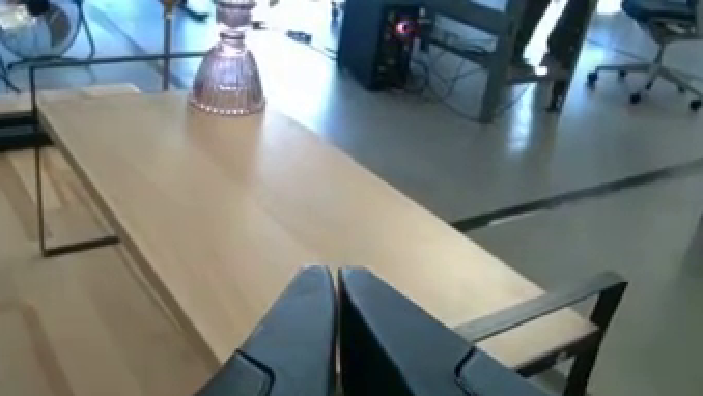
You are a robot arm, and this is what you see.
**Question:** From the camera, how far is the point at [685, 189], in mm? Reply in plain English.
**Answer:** Measured from the camera, the point at [685, 189] is 3165mm away.

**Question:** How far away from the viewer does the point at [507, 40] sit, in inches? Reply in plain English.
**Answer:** The point at [507, 40] lies at roughly 134.8in from the camera.

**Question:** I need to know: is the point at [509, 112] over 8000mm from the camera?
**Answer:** No.

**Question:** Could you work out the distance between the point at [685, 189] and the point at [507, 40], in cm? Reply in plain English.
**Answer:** The distance of the point at [685, 189] from the point at [507, 40] is about 106.8cm.

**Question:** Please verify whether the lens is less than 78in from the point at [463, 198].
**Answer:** No.

